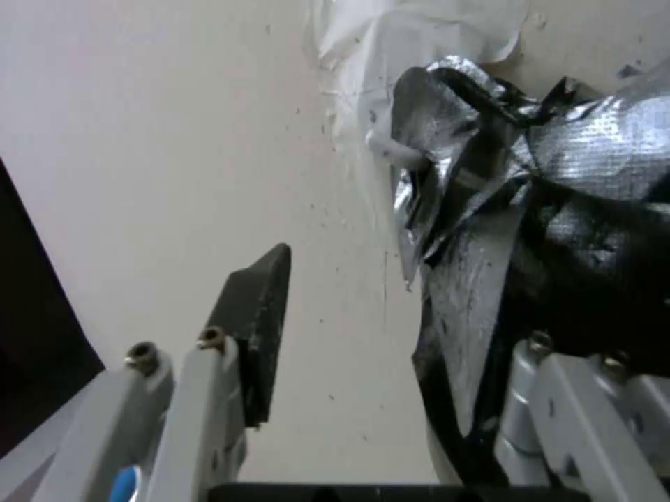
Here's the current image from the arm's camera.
From the lens, the point at (488, 25) is about one hundred twenty-eight millimetres away.
The actual distance between the point at (488, 25) and the point at (414, 40) is close to twenty-nine millimetres.
From where the picture was taken, the point at (414, 40) is about one hundred forty-two millimetres away.
The point at (449, 26) sits one hundred thirty-three millimetres from the camera.
